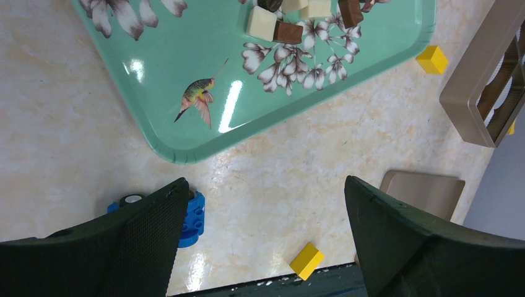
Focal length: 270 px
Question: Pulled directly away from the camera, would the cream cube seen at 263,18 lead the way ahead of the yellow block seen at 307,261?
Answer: no

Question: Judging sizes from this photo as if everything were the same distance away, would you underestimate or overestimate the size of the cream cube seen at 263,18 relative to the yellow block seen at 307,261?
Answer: overestimate

